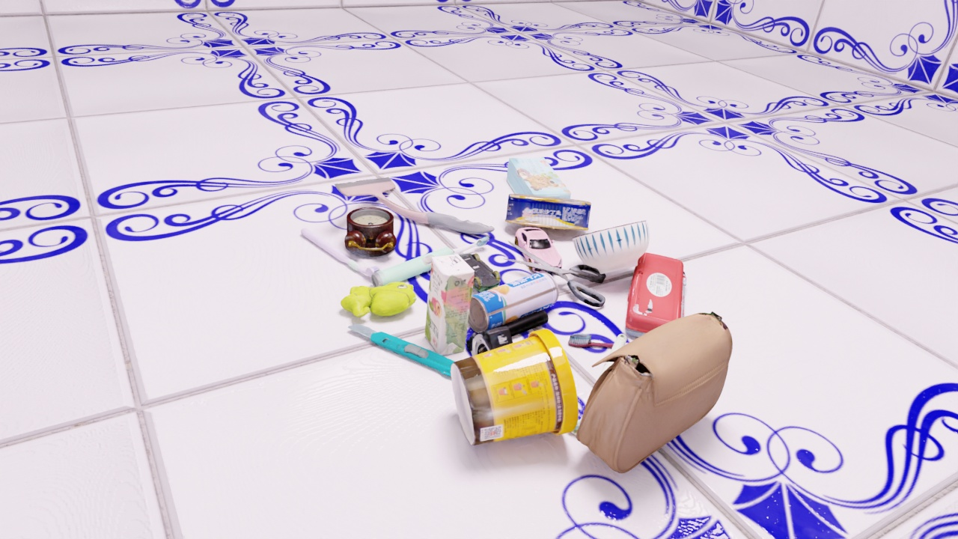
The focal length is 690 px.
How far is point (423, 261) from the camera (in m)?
1.06
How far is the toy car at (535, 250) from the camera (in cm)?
112.2
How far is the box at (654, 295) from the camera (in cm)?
102.5
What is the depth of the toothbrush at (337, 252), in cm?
107.6
